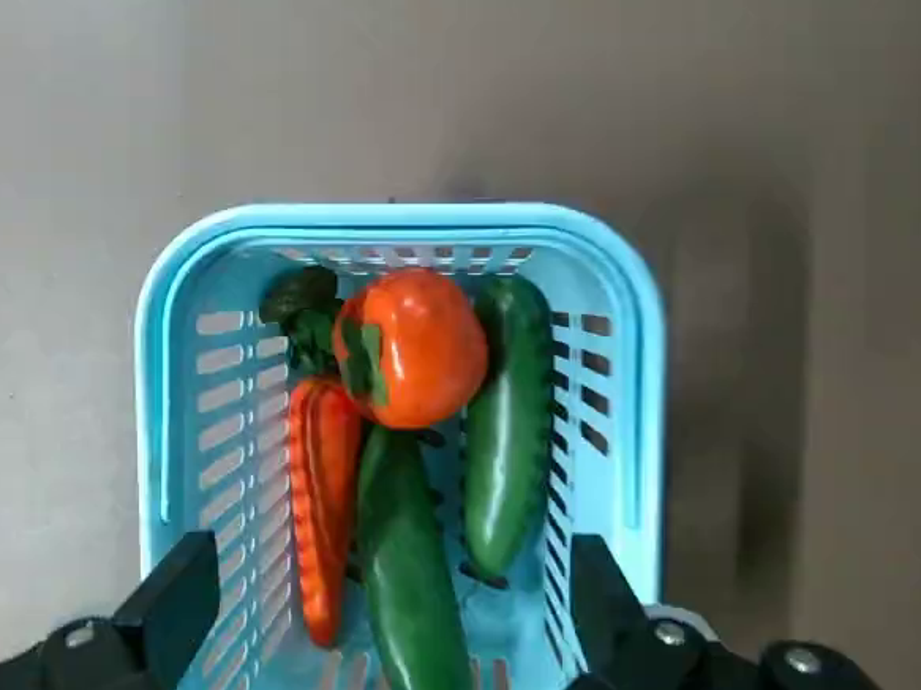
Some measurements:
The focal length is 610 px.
| the tomato at pixel 409,346 separation from fingertips | 5.8 inches |
| the basket at pixel 169,379 depth from viewpoint | 9.3 inches |
| Fingers up or down in cam image for the basket at pixel 169,379 | up |
